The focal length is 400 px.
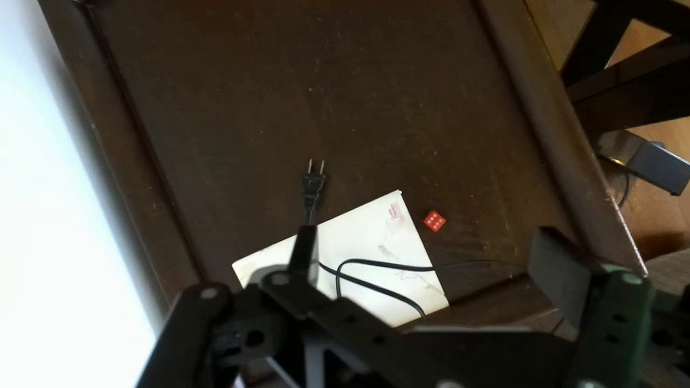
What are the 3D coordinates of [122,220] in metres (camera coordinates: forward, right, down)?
(0.418, -0.238, 0.027)

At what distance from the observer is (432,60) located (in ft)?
1.26

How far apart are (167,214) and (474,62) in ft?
1.13

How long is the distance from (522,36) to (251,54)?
0.26 meters

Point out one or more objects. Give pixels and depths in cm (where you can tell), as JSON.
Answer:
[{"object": "black cable", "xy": [385, 264]}, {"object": "red die", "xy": [435, 221], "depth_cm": 37.5}, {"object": "book", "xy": [366, 231], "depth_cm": 39.2}, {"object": "stand", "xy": [405, 107], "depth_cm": 39.0}]

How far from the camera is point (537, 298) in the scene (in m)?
0.36

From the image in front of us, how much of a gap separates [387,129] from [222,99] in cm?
17.5

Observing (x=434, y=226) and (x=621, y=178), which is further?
(x=621, y=178)

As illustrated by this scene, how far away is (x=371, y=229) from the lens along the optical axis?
392mm

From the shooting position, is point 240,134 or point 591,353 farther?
point 240,134

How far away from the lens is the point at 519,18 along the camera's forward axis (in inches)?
14.23

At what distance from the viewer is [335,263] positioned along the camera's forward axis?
39.7 centimetres

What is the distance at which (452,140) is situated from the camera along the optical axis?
0.38 metres

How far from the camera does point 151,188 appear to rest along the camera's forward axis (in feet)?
1.35

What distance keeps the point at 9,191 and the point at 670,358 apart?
1.523 ft

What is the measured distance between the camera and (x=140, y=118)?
0.43 m

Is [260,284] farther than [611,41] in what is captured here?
No

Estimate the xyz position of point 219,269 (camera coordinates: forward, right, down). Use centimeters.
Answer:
(41.5, -13.5, 7.8)
